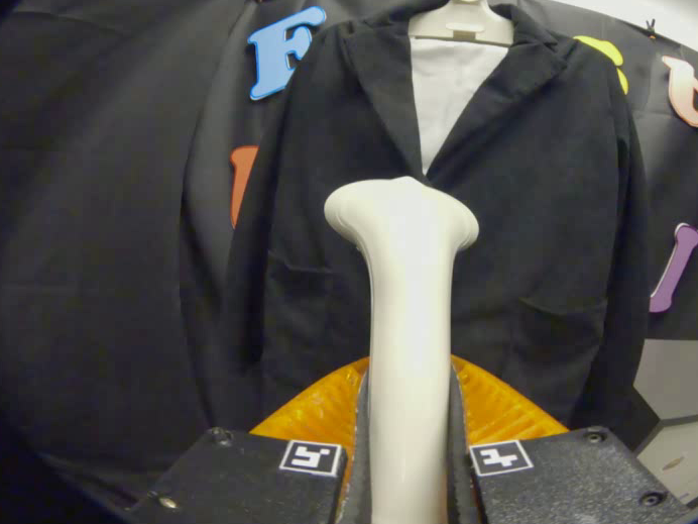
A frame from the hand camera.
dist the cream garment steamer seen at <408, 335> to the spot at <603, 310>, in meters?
0.236 meters
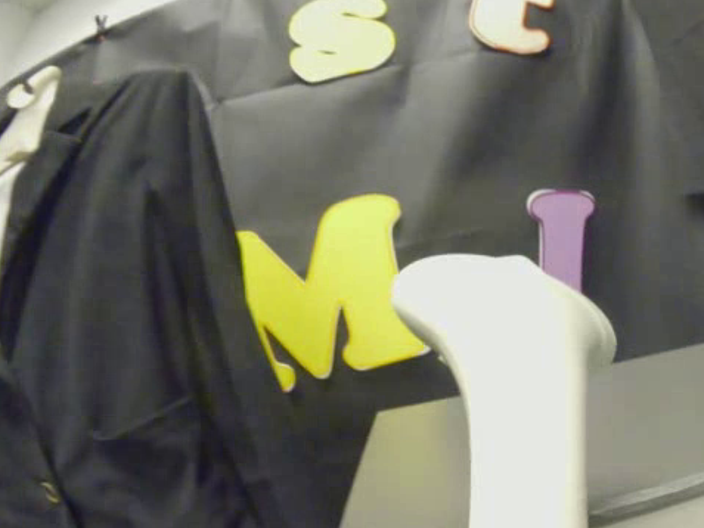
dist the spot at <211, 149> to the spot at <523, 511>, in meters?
0.467 meters
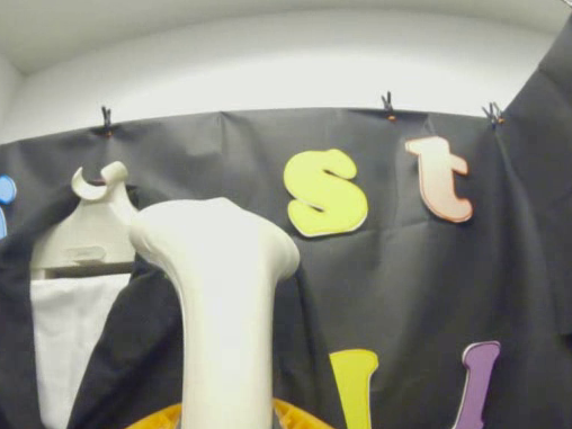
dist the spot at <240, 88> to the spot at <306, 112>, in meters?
0.314 meters
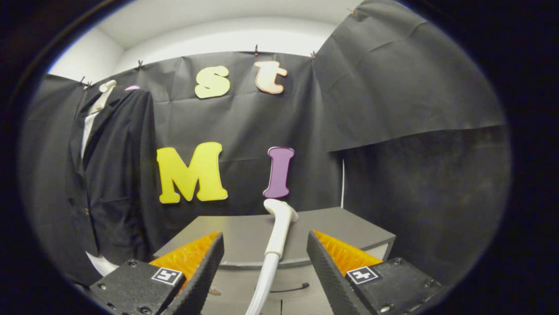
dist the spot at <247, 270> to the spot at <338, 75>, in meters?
0.896 meters
